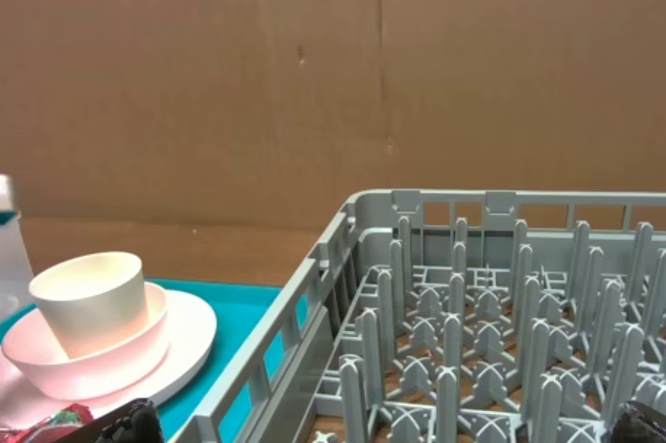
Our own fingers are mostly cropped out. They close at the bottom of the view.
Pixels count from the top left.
[request] hmm, the cup at (x=86, y=291)... left of my hand or right? Answer in a sentence.
[reply] It's left for the cup at (x=86, y=291).
[request] How far ahead of your fingertips is the grey dish rack at (x=425, y=389), counting only the way the gripper faces? Answer in centimeters. Tell me briefly.
[reply] Approximately 19.8 centimetres.
[request] Is the grey dish rack at (x=425, y=389) to the gripper's left or to its right? Tell me briefly.
[reply] Right!
[request] Determine the axial distance between the fingertips and the pink bowl at (x=79, y=378). Answer in centimeters. Tell me briefly.
[reply] Roughly 19.7 centimetres.
[request] How far must you still advance to be level with the cup at (x=86, y=291)? Answer in centimeters. Tell me briefly.
[reply] Approx. 23.7 centimetres.
[request] How far left or right of the fingertips is the pink bowl at (x=79, y=378)? Answer in centimeters. Answer in a sentence.
[reply] My estimate is 22.2 centimetres left.
